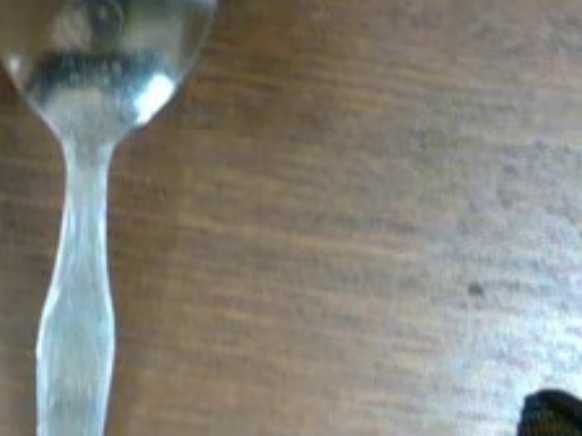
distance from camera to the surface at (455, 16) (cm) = 11.3
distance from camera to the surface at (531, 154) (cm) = 12.4
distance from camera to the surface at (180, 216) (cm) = 12.3
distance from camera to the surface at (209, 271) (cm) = 12.8
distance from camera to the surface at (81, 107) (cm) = 9.6
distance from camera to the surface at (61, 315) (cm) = 12.5
